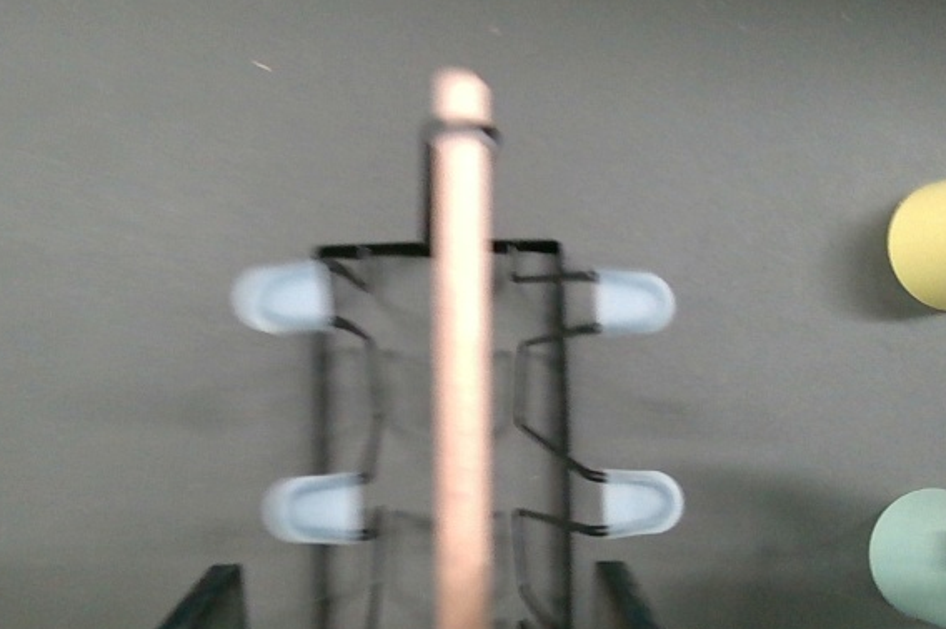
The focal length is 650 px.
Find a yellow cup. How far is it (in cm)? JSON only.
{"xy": [943, 242], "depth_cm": 33.4}
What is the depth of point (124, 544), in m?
0.339
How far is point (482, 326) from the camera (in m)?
0.216
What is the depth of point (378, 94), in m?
0.357
